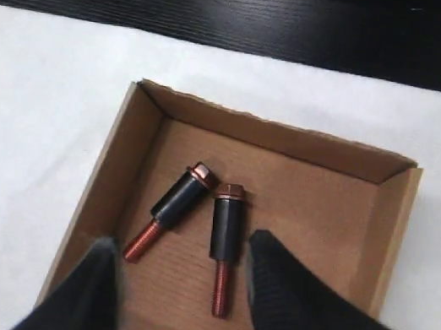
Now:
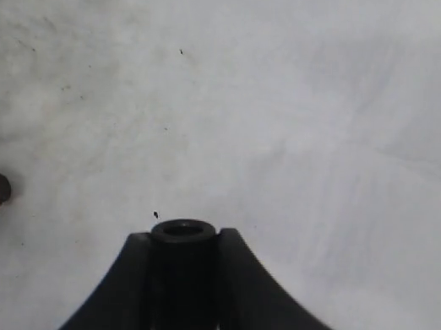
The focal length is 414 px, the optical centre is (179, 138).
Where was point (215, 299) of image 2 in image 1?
on the gripper
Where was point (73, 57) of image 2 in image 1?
out of view
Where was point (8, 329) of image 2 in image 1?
out of view
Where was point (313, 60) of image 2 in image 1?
out of view
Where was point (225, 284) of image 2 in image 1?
on the gripper
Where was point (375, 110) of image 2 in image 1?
out of view
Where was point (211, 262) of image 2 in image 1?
on the gripper
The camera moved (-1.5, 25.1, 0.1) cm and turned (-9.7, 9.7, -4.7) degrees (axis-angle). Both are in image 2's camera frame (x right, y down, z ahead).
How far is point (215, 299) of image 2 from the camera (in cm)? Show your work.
Match in image 1: it moves with the camera, so can't triangulate
Depth by eye ≈ 9.8 cm
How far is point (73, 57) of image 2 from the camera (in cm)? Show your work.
Match in image 1: out of view, so can't triangulate
Depth by eye ≈ 22.6 cm
